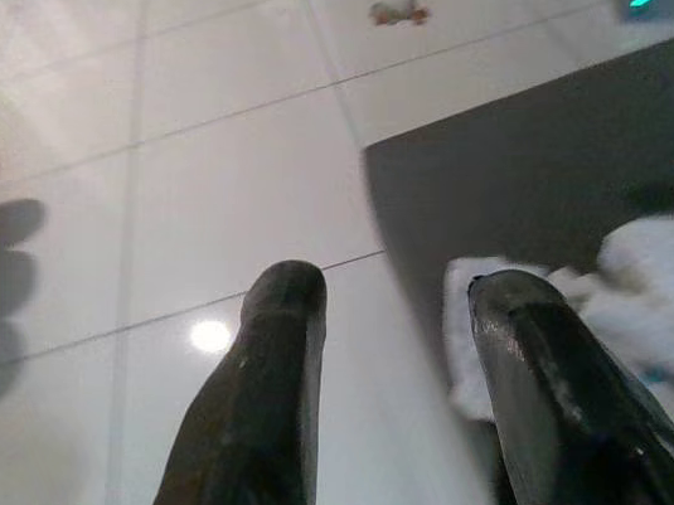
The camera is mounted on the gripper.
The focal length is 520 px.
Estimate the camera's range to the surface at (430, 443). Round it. 81cm.
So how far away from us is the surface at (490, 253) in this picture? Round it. 54cm.
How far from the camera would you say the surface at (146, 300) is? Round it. 105cm.
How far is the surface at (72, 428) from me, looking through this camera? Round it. 94cm.
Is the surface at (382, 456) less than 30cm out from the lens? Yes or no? No.
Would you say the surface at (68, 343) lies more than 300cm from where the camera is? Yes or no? No.
